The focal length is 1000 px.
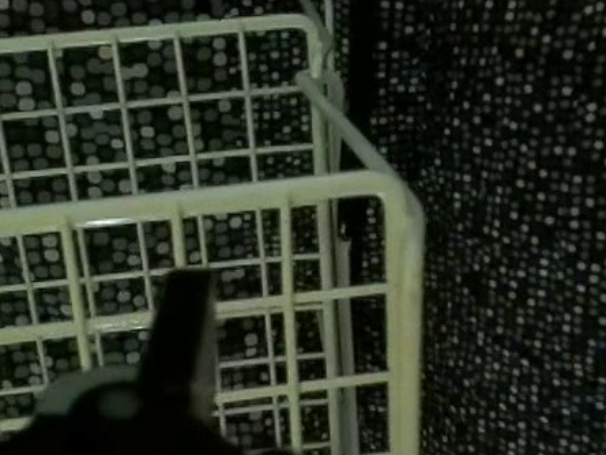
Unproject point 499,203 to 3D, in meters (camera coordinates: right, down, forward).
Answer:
(0.108, -0.013, 0.552)

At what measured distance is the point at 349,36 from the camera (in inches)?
24.08

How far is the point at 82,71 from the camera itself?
57.0cm

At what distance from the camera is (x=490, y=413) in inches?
23.50

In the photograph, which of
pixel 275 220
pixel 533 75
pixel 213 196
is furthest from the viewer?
pixel 275 220

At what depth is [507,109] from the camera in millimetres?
531

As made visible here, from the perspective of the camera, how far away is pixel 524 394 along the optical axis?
573mm

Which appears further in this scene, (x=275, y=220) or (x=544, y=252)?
(x=275, y=220)

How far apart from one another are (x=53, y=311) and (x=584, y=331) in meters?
0.319

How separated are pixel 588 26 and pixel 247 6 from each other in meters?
0.200

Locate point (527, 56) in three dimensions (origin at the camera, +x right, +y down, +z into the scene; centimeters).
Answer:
(11.6, -8.8, 51.5)

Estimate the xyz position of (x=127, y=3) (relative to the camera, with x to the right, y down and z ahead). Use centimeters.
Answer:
(-10.0, -12.7, 56.3)

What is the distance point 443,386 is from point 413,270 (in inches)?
14.78

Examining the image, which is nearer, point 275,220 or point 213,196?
point 213,196

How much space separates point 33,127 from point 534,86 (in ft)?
0.937

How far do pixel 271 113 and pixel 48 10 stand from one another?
145mm

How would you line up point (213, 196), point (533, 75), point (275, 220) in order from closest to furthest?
point (213, 196) < point (533, 75) < point (275, 220)

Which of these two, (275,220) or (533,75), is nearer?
(533,75)

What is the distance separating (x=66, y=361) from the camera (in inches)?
24.90

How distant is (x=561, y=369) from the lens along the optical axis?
1.804ft

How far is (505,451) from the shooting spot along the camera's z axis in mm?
594

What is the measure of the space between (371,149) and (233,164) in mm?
295

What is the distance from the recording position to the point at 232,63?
592 mm
